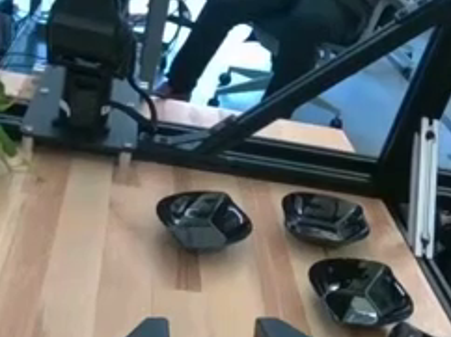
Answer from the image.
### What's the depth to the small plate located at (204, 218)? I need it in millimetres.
Roughly 549 millimetres.

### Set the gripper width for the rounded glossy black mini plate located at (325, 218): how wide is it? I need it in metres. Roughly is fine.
0.09 metres or so.

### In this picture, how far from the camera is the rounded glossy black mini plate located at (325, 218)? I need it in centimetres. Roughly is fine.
Around 61 centimetres.

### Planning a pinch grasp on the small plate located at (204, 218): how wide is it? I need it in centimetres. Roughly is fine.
8 centimetres wide.

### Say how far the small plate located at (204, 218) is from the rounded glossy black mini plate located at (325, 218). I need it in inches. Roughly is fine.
It comes to 6 inches.

